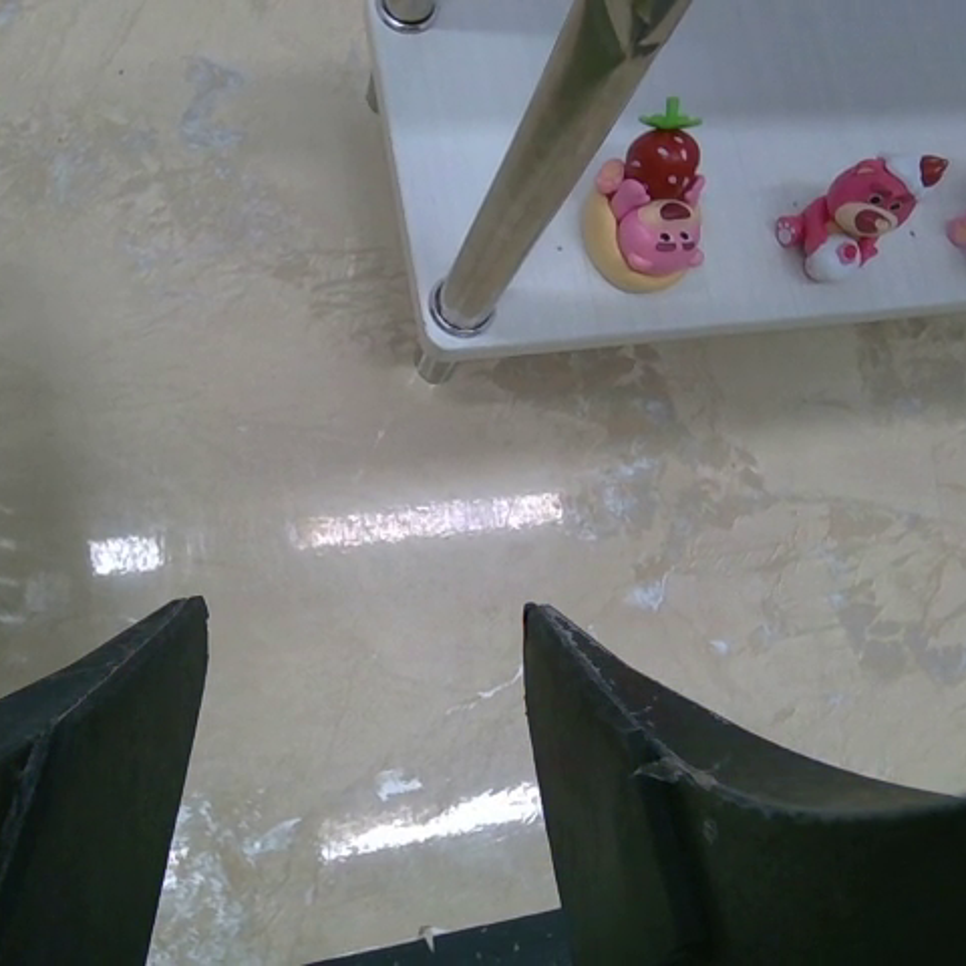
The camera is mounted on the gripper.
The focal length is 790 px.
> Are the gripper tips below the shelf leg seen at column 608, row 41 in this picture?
yes
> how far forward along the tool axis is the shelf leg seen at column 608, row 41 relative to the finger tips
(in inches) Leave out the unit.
5.1
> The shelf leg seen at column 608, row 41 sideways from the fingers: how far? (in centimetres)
right 5.9
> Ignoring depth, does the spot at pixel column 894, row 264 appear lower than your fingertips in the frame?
no
